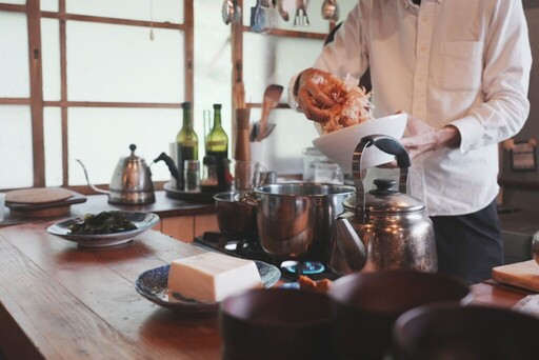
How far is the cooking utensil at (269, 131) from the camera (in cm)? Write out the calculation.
Edge pixels: (272, 123), (264, 138)
Actual size ≈ 9.9 cm
Size in the image = √((272 − 264)² + (138 − 123)²) = 17 px
Focal length ≈ 590 px
Depth = focal length × actual size / size in the image = 590 × 9.9 / 17 = 343.6 cm
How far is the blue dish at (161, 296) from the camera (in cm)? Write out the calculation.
Edge pixels: (134, 285), (279, 280)
Actual size ≈ 26.5 cm
Size in the image = √((279 − 134)² + (285 − 280)²) = 145 px
Depth = focal length × actual size / size in the image = 590 × 26.5 / 145 = 107.8 cm
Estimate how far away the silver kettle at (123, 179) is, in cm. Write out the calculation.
Edge pixels: (88, 185), (149, 168)
Actual size ≈ 29.6 cm
Size in the image = √((149 − 88)² + (185 − 168)²) = 63 px
Depth = focal length × actual size / size in the image = 590 × 29.6 / 63 = 277.2 cm
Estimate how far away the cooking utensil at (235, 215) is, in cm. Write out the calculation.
Edge pixels: (236, 191), (236, 240)
Actual size ≈ 15.6 cm
Size in the image = 240 − 191 = 49 px
Depth = focal length × actual size / size in the image = 590 × 15.6 / 49 = 187.8 cm
